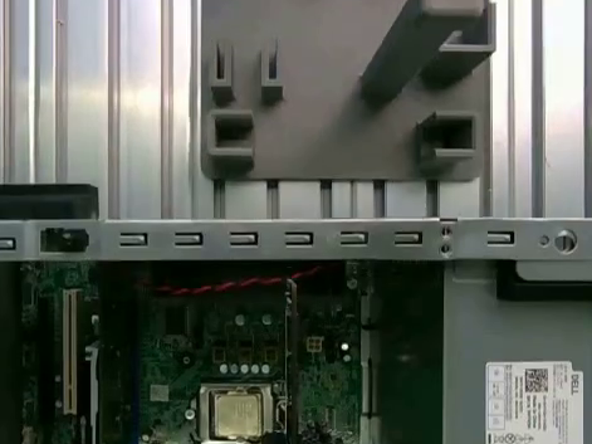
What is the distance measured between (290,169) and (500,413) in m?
0.216

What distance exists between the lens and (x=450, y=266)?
0.217 m

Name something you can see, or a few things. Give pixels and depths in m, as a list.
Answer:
- grey tray (337, 97): 0.373 m

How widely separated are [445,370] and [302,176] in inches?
7.53

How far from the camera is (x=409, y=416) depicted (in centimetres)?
26.5

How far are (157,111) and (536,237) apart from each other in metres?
0.270

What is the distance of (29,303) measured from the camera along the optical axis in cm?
33.8

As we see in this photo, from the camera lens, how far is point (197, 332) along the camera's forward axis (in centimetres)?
34.6

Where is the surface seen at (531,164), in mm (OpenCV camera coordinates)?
(174, -42, 385)

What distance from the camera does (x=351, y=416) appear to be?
35.2cm

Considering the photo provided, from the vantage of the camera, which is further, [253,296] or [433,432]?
[253,296]

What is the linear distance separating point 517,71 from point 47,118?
0.352m

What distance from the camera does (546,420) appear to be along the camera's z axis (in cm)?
21.7

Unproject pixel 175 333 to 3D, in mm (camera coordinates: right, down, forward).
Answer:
(-85, 79, 344)

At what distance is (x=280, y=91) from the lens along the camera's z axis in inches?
13.92

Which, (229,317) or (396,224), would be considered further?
(229,317)

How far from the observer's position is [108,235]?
7.63 inches

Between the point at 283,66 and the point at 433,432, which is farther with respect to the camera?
the point at 283,66
